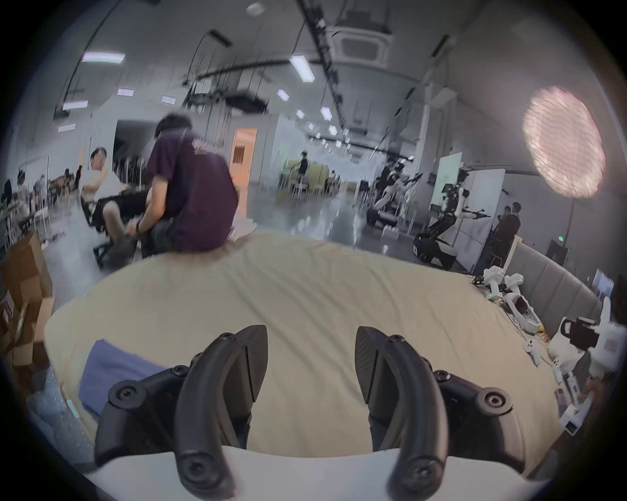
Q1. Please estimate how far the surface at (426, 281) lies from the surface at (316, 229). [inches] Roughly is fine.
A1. I'd say 96 inches.

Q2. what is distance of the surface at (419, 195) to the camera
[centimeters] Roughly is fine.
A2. 497 centimeters, roughly.

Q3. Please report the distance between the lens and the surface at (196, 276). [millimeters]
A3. Estimated at 523 millimeters.

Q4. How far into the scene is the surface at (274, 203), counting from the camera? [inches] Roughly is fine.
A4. I'd say 182 inches.

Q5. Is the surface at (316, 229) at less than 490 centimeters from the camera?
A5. yes

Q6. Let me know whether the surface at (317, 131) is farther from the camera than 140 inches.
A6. yes

